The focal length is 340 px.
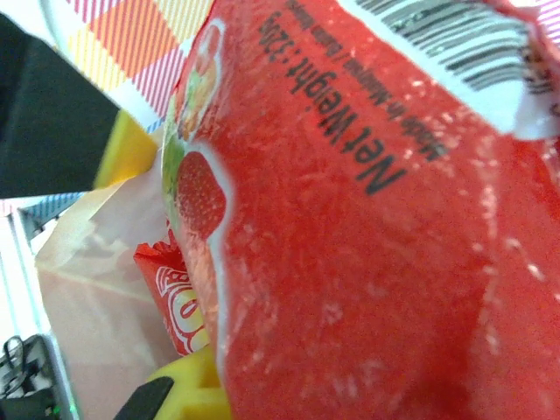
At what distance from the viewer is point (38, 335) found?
426 millimetres

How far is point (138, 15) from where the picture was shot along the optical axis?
0.437m

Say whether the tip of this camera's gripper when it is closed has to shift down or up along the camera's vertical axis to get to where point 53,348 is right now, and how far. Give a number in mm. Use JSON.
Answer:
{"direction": "down", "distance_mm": 134}

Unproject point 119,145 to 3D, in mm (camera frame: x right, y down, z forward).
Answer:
(-63, -26, 138)

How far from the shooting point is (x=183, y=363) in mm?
69

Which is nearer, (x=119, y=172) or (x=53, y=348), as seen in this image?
(x=119, y=172)

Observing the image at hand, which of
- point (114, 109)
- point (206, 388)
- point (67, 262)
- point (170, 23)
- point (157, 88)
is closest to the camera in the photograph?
point (206, 388)

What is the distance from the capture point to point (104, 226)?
17.0 centimetres

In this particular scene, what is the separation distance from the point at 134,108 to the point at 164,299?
1.550ft

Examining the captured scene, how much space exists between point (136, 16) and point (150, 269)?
0.421 m

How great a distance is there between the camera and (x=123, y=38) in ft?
1.467

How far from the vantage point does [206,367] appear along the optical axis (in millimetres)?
68

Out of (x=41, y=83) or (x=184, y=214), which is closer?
(x=184, y=214)

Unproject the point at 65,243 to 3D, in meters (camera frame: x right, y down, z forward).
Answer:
(-0.101, 0.016, 0.164)

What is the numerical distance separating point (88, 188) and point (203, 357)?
0.317ft

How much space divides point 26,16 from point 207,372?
471 millimetres

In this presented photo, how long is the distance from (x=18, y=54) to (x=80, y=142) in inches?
1.27

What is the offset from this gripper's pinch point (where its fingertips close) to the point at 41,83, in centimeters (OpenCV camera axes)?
(-8.0, -7.8, 2.1)

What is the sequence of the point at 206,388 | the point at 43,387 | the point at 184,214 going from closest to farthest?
the point at 206,388, the point at 184,214, the point at 43,387

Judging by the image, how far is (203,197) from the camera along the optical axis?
0.077 meters

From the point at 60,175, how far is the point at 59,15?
1.229 feet

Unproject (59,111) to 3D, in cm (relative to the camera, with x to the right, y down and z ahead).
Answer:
(-7.7, -3.5, 12.1)

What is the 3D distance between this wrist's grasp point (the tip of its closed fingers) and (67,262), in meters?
0.126

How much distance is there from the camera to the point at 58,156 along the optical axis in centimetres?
12.6

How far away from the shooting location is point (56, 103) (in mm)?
119

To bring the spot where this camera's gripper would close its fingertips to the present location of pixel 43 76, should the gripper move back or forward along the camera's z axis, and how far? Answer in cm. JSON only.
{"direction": "forward", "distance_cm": 2.0}
